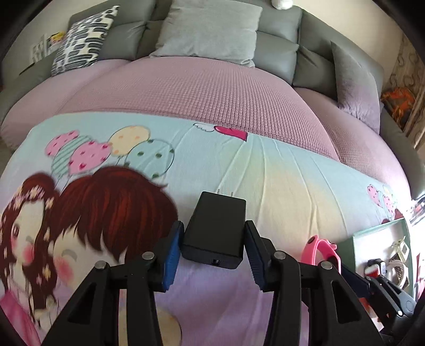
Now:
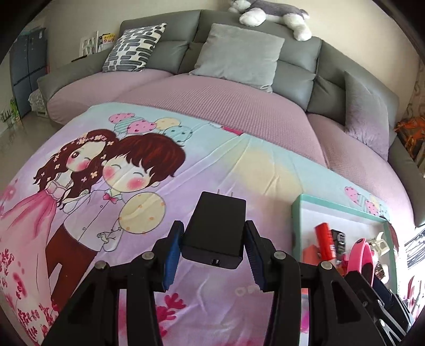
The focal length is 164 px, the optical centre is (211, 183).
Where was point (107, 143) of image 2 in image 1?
[46, 203]
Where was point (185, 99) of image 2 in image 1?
[149, 91]
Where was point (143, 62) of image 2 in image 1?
[95, 54]
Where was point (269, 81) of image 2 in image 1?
[250, 55]
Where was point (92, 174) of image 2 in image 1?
[45, 272]
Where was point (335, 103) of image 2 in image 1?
[324, 75]
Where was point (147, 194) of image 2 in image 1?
hidden
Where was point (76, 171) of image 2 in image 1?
[25, 263]
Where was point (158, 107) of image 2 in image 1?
[113, 110]
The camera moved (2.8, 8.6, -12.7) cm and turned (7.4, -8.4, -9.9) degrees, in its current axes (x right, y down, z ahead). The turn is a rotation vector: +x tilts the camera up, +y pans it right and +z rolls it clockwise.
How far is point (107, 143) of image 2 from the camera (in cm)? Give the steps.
Same point in image 1: (46, 203)
Lens distortion: too large to triangulate
Estimated depth ≈ 26.6 cm
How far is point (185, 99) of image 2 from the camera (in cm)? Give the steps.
Same point in image 1: (149, 91)
Lens distortion: too large to triangulate
Estimated depth ≈ 45.9 cm
